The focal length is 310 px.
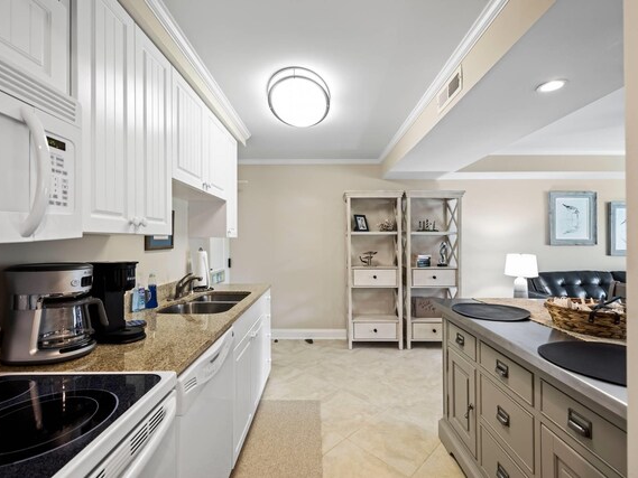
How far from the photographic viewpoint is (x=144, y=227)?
1.44 m

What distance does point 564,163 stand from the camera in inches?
158

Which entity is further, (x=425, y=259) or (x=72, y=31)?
(x=425, y=259)

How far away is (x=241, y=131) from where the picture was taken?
300 centimetres

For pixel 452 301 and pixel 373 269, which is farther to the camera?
pixel 373 269

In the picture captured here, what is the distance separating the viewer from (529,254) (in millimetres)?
4021

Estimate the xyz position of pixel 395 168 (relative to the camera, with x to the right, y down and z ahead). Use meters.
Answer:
(0.89, -0.83, 3.64)

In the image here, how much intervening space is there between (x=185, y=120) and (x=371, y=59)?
1.21 m

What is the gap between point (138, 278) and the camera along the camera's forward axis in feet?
6.64

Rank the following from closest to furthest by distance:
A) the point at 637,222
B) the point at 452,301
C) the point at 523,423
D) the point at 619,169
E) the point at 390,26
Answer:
the point at 637,222 < the point at 523,423 < the point at 390,26 < the point at 452,301 < the point at 619,169

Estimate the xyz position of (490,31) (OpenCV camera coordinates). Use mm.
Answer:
(832, -1007, 1508)

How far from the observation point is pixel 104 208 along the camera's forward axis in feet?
3.89

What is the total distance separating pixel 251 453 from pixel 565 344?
1804 millimetres

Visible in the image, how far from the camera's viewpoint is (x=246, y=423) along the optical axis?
1.97 m

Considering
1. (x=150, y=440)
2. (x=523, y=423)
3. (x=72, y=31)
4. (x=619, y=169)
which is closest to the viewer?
(x=150, y=440)

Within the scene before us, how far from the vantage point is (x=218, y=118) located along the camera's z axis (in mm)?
2476

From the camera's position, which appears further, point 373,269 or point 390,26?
point 373,269

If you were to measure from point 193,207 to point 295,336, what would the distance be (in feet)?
7.32

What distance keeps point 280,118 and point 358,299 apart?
2585 mm

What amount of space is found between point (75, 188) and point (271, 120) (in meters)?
2.15

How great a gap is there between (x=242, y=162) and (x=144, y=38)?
268cm

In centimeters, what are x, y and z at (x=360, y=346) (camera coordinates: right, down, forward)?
(51, 134, 384)

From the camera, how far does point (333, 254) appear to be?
4.15 m
